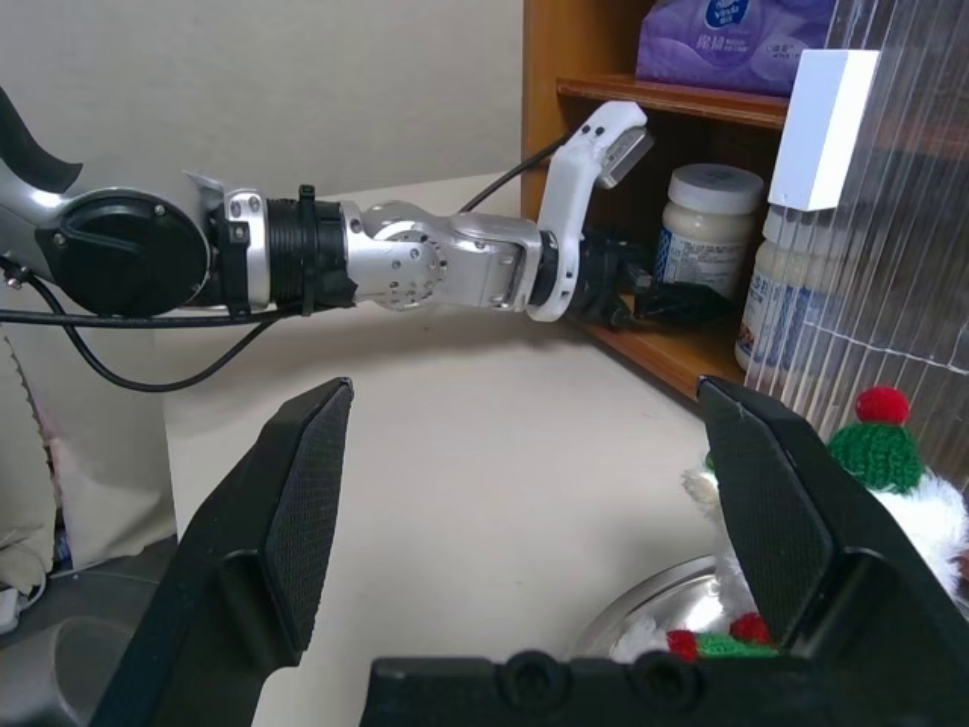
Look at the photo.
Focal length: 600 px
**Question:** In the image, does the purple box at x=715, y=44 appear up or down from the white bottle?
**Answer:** up

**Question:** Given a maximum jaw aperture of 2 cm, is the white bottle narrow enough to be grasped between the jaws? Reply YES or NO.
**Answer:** NO

